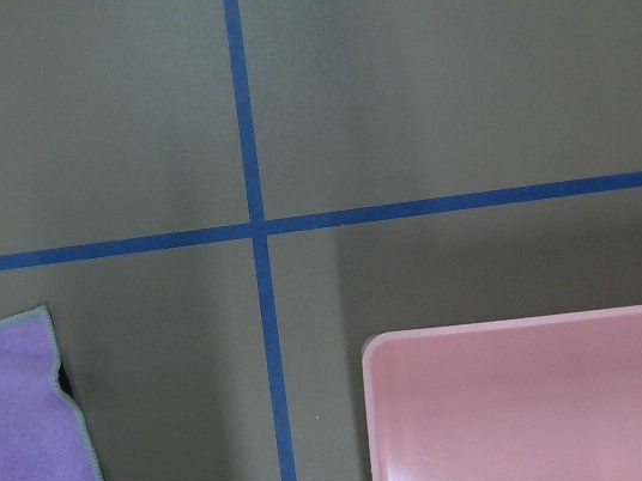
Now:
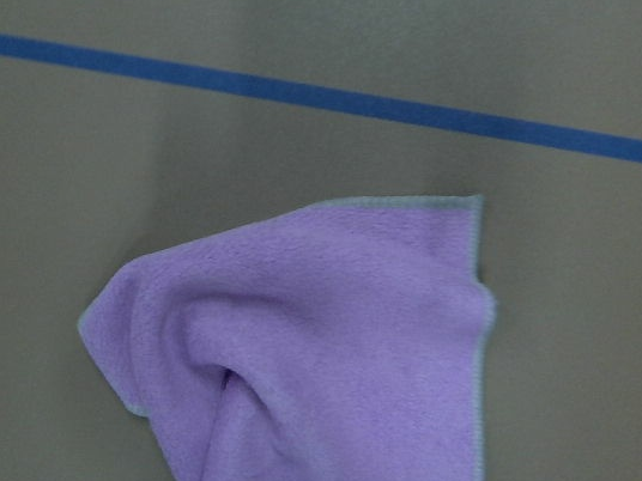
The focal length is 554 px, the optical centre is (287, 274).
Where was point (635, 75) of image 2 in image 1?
[119, 200]
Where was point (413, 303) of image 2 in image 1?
[21, 391]
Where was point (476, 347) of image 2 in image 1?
[74, 408]
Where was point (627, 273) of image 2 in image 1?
[160, 326]
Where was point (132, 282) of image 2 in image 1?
out of view
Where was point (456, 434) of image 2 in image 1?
[83, 474]
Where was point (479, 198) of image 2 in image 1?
[44, 307]
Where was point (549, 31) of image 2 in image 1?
[56, 189]
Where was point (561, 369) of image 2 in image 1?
[140, 404]
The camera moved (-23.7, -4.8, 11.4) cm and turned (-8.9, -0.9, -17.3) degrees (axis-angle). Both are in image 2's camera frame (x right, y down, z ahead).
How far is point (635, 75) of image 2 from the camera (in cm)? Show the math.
In image 1: (119, 200)
Lens distortion: small
Corrected for the turn = (119, 200) rotated by (8.9, 0.9, 17.3) degrees = (166, 64)
Disparity in x = 166 - 635 = -469 px
Pixels from centre = 166 - 287 = -121 px
Depth = (focal length · move right - pixels from centre · move ahead) / disparity = (554 · (-23.7) - (-121) · 11.4) / (-469) = (-13129.8 - (-1379.4)) / (-469) = -11750.4 / (-469) = 25.1 cm
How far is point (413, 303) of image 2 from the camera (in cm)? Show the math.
In image 1: (21, 391)
Lens distortion: small
Corrected for the turn = (21, 391) rotated by (8.9, 0.9, 17.3) degrees = (24, 223)
Disparity in x = 24 - 413 = -389 px
Pixels from centre = 24 - 287 = -263 px
Depth = (focal length · move right - pixels from centre · move ahead) / disparity = (554 · (-23.7) - (-263) · 11.4) / (-389) = (-13129.8 - (-2998.2)) / (-389) = -10131.6 / (-389) = 26.0 cm
